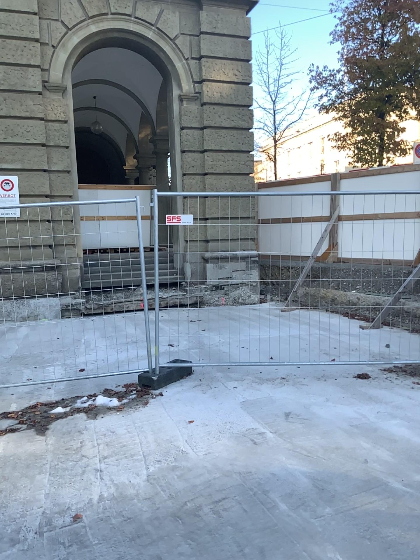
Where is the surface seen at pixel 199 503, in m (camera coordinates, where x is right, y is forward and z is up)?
(-0.06, 2.66, -1.31)

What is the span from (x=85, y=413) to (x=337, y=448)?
222 centimetres

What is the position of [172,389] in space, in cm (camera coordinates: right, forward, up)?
(-37, 469, -117)

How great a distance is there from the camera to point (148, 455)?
3.31m

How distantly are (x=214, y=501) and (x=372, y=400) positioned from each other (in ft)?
6.82

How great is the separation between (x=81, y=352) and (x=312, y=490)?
9.80 ft

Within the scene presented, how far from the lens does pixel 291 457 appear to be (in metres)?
3.14

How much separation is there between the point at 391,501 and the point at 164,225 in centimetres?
319

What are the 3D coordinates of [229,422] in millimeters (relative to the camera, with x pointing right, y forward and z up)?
(168, 3787, -1209)

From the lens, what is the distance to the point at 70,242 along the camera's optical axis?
472 cm

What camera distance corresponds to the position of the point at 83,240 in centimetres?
474

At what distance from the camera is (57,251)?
4.70 meters

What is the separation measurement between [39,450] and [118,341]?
1600 millimetres

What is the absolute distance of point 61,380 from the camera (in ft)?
15.9

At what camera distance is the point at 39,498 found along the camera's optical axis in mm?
2852

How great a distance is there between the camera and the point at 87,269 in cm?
473

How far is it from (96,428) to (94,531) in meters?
1.40

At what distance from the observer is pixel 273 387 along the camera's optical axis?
4602 millimetres
